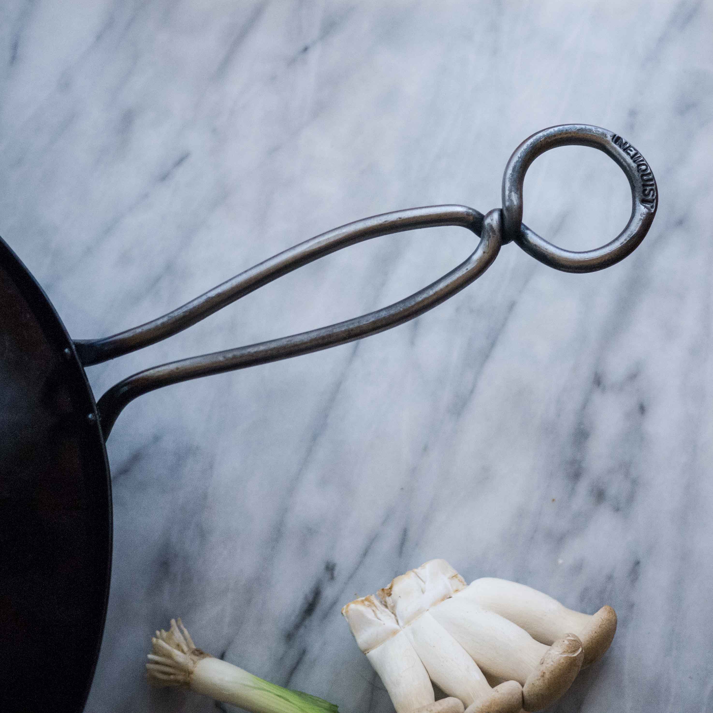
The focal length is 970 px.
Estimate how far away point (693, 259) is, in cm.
47.7
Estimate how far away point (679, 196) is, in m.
0.482
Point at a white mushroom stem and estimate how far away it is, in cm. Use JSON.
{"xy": [544, 615], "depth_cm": 41.7}
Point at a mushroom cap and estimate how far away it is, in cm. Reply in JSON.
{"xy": [598, 634], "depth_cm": 41.2}
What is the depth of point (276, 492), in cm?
44.5
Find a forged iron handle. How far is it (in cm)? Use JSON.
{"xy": [403, 308], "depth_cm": 35.3}
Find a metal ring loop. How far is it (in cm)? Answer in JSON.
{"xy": [625, 164], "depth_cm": 35.0}
